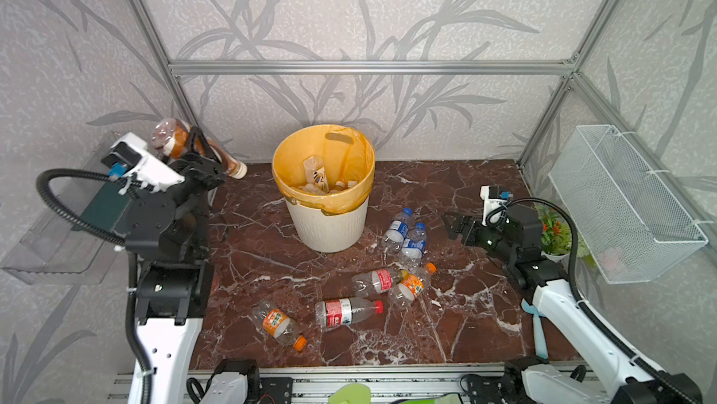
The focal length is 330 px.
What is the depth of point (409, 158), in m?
1.26
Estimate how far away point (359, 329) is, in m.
0.85
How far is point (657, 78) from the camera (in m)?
0.73
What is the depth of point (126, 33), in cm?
81.5
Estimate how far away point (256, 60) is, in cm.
95.9
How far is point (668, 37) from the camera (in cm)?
70.2
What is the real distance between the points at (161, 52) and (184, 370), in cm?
84.6
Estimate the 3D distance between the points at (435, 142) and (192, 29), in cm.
85.1
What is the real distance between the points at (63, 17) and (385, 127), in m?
0.86
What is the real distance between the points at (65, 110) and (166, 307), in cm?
50.7
